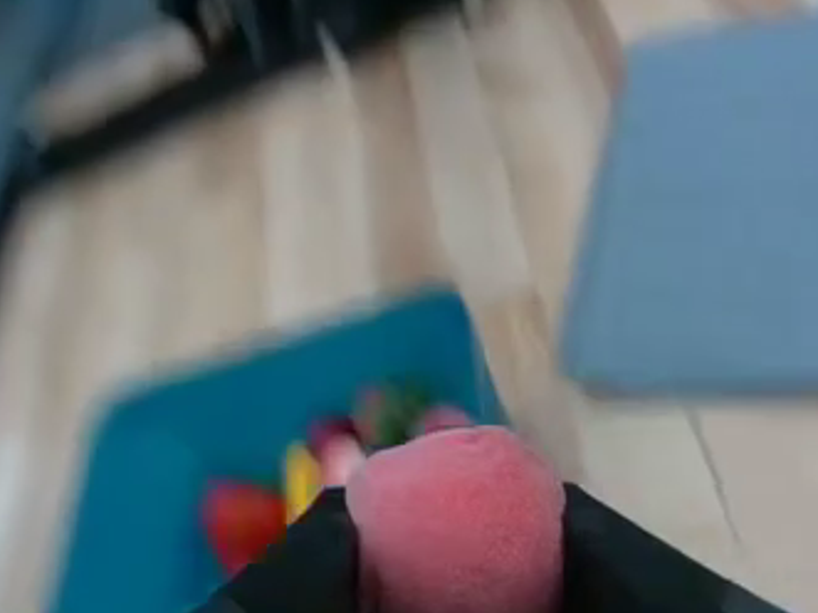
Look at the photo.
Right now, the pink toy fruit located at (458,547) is 2.0 centimetres from the gripper tips.
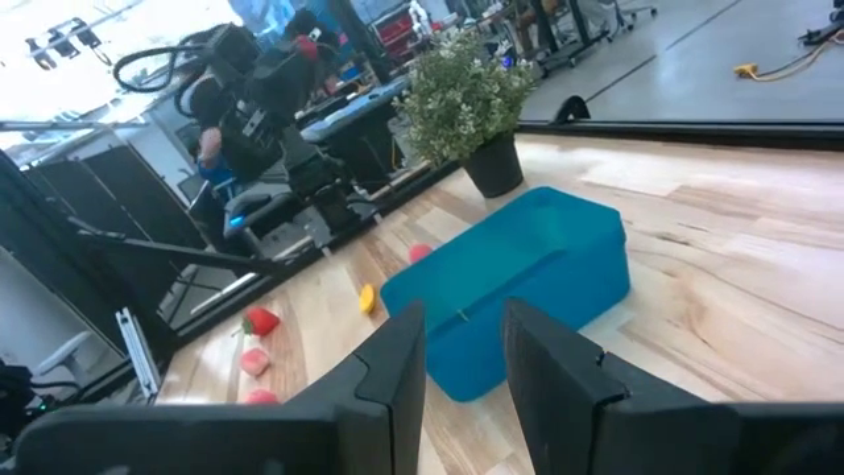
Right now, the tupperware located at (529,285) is 19.9 centimetres from the gripper tips.
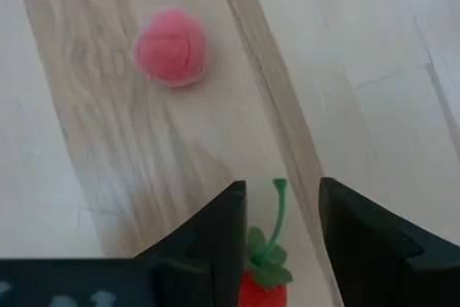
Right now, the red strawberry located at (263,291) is 5.3 centimetres from the gripper tips.
